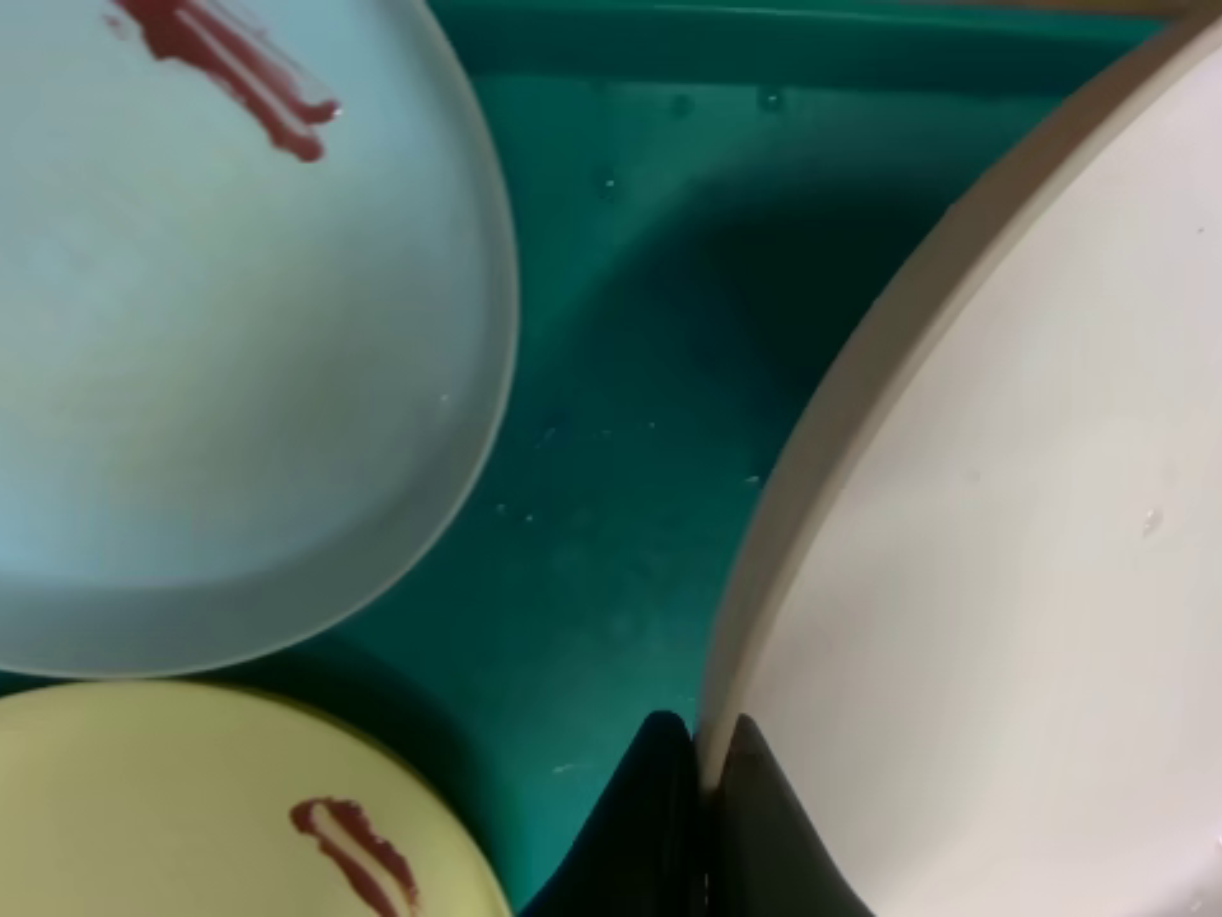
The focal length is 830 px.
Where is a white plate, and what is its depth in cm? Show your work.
Location: (199, 317)
Opposite edges: (198, 70), (198, 666)
Size in pixels = 666 - 70 = 596 px
True size: about 13.6 cm
Distance from the camera = focal length * true size / size in pixels = 830 * 13.6 / 596 = 18.9 cm
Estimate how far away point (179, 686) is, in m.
0.206
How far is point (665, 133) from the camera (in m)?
0.195
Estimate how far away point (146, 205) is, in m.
0.179
